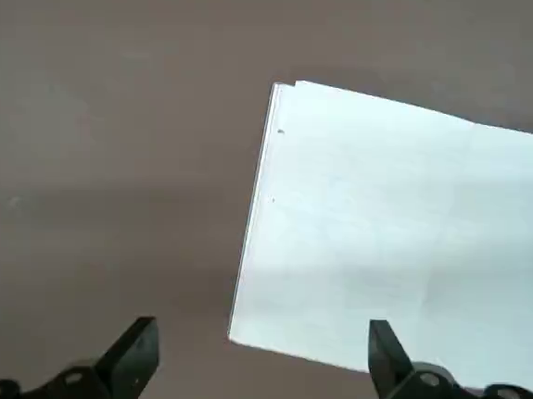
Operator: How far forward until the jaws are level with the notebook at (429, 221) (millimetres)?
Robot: 126 mm.
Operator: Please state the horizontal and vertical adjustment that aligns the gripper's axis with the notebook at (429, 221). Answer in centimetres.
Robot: Right 11.8 cm and up 2.4 cm.
